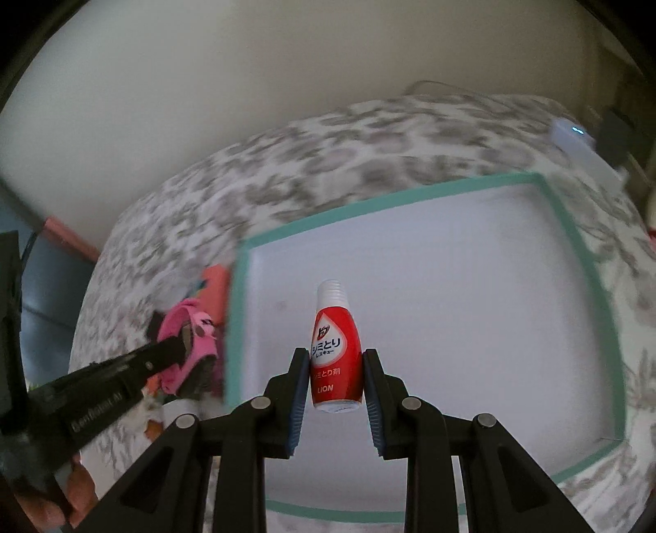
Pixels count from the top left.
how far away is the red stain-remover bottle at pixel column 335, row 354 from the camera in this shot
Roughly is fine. 11 centimetres
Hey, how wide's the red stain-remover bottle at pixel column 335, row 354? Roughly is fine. 2 centimetres
